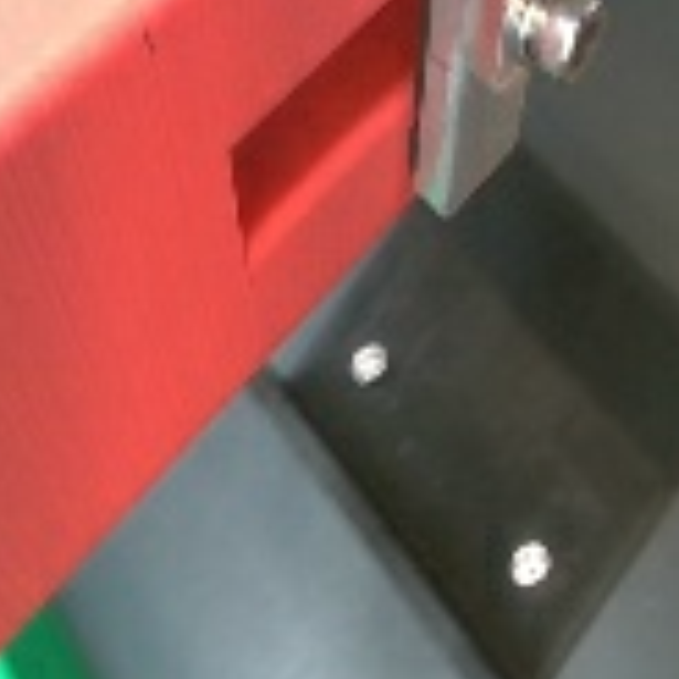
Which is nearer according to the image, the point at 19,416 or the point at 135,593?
the point at 19,416

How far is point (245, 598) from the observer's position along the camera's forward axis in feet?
1.042

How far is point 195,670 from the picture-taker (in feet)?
1.039

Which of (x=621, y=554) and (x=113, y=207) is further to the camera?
(x=621, y=554)

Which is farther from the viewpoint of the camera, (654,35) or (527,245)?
(654,35)

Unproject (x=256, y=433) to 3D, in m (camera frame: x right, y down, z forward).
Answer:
(-0.031, 0.026, 0.328)

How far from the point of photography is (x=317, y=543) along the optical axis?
31.5 cm

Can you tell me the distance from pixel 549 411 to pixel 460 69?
186 millimetres

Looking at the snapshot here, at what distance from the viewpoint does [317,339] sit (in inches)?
12.71

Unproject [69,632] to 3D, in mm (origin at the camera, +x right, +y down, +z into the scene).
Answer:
(-102, 82, 330)

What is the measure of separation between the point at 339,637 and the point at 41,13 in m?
0.245

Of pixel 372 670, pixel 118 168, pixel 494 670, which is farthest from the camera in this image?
pixel 372 670

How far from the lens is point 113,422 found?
4.67 inches

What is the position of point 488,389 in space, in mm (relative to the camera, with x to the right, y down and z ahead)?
(52, 13, 305)

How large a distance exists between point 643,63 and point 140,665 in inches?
9.88

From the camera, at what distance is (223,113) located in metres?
0.105

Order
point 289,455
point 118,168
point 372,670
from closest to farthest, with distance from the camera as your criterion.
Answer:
1. point 118,168
2. point 372,670
3. point 289,455

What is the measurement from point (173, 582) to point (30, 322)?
23.8 cm

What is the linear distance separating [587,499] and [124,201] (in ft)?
0.737

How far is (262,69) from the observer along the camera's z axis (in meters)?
0.107

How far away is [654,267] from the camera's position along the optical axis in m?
0.306

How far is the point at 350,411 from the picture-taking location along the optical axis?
1.029ft
